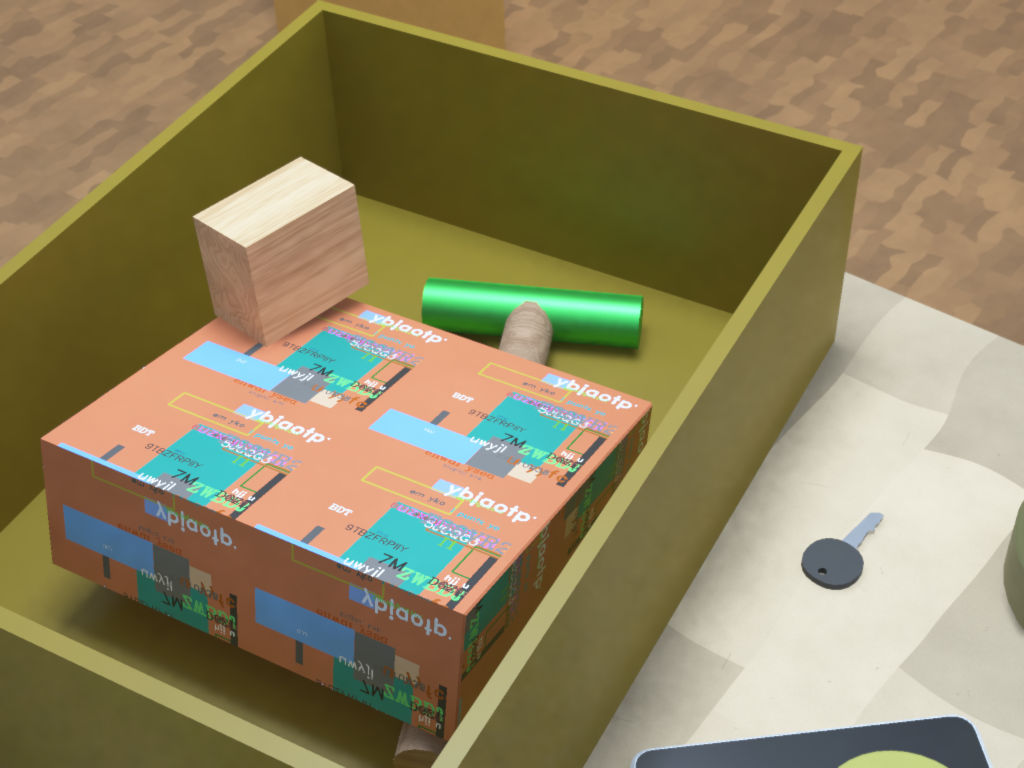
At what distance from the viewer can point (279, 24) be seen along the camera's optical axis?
248.7cm

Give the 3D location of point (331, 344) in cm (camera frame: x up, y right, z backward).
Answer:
(1.8, -8.1, -73.3)

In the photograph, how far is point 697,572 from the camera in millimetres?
726

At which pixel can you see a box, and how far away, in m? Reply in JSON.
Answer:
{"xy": [343, 498], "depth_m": 0.638}

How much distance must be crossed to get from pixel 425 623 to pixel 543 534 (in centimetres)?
6.5

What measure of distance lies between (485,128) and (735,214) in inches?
5.55

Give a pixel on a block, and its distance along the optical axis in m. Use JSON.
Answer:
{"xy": [282, 250], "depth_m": 0.709}

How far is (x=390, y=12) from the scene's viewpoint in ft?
7.594

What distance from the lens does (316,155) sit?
0.896 m

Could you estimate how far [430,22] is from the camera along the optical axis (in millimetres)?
2275

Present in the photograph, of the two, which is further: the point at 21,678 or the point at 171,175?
the point at 171,175

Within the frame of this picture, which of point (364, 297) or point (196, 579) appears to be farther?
point (364, 297)

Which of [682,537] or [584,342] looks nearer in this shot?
[682,537]

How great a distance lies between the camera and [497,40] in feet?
7.472

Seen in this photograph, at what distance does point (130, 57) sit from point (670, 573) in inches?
80.40

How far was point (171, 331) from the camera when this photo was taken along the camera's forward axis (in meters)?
0.824

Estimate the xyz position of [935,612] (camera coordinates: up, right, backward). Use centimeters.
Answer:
(-9.9, 18.3, -70.7)

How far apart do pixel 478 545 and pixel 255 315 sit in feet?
0.550

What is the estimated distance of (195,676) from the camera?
689mm
